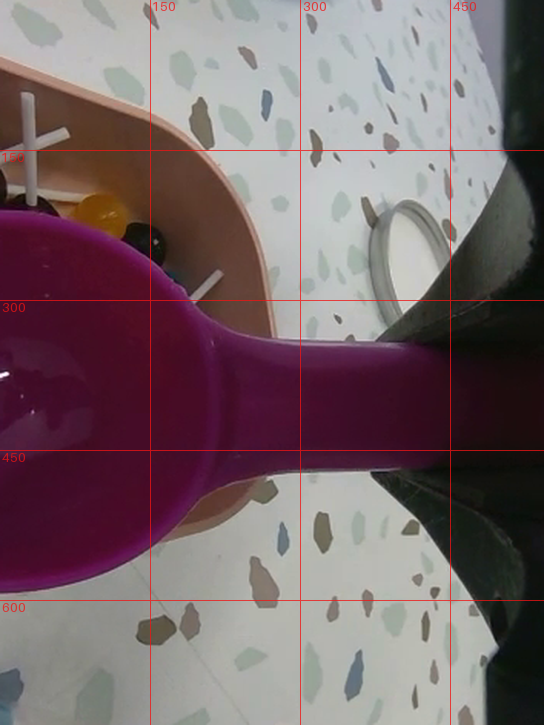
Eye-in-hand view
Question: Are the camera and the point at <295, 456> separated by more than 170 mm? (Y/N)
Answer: N

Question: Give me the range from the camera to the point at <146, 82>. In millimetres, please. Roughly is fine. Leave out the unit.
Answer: 215

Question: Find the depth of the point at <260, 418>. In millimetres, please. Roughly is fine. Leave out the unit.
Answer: 92

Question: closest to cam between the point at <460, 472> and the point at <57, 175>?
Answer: point at <460, 472>

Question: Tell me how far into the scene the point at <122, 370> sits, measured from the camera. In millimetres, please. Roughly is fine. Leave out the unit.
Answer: 89

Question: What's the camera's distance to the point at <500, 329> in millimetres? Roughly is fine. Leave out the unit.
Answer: 83

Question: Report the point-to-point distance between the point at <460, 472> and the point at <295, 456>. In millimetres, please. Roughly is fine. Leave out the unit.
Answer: 27

